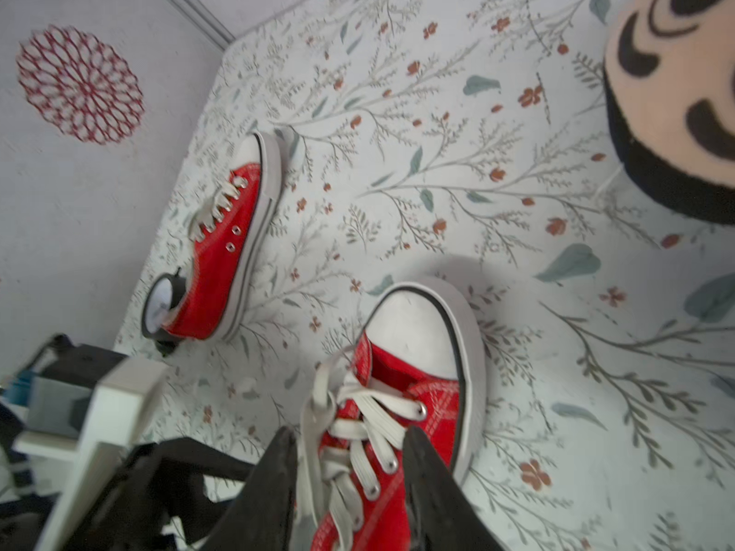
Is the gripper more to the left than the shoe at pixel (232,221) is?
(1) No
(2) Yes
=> 1
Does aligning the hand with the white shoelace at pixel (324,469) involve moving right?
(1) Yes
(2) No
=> 2
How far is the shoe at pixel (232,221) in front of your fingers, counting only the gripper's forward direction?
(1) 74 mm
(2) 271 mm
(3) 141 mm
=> 2
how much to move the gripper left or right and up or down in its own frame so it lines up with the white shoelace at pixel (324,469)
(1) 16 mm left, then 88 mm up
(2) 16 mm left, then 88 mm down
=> 2
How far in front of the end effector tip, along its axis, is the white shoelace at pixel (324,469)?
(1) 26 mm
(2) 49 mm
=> 2
